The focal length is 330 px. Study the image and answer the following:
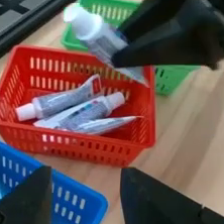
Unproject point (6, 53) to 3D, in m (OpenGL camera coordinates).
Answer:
(-0.141, 0.079, -0.423)

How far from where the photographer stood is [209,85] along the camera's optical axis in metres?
0.44

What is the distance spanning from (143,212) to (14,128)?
221 mm

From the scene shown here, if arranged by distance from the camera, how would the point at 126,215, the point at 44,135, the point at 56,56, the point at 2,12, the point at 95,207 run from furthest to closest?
the point at 2,12 > the point at 56,56 > the point at 44,135 > the point at 95,207 > the point at 126,215

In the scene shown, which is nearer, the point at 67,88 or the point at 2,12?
the point at 67,88

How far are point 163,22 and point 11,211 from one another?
24.0 cm

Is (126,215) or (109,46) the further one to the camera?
(109,46)

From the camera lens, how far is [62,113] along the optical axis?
34.5cm

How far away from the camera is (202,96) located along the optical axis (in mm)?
423

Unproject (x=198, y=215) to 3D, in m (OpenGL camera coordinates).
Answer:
(0.018, -0.022, -0.073)

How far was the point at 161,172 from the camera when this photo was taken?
34.0 cm

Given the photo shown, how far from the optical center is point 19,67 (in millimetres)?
359

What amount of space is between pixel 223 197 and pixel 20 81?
0.802ft

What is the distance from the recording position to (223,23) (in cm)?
23.4

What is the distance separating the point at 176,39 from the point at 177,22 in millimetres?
13

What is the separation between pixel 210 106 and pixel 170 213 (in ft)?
1.17

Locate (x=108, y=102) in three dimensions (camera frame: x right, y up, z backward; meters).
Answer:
(-0.005, 0.010, -0.363)

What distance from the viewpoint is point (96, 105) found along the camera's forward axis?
355mm

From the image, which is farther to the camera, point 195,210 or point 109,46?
point 109,46

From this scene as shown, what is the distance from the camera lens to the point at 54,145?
309 mm

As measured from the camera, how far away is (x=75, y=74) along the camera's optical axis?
14.62 inches

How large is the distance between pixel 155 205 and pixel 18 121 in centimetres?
29.3

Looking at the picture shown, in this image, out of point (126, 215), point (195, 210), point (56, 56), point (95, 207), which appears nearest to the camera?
point (195, 210)
